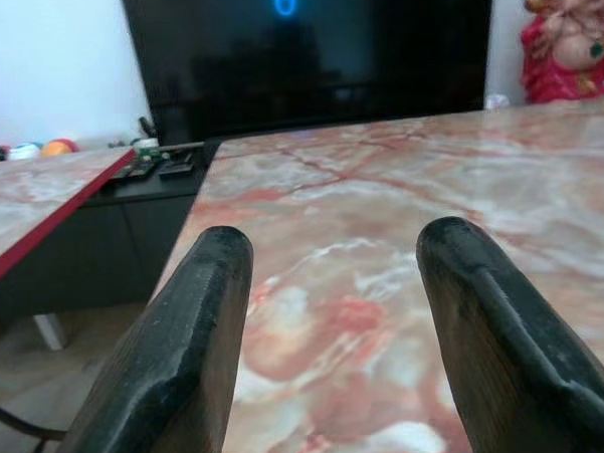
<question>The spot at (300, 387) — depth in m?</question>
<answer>0.241</answer>
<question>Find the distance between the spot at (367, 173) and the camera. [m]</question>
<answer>0.574</answer>
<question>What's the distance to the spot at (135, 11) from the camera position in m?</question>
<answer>1.106</answer>
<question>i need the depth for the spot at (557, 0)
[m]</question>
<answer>1.165</answer>
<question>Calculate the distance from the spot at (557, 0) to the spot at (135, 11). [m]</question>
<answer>1.200</answer>
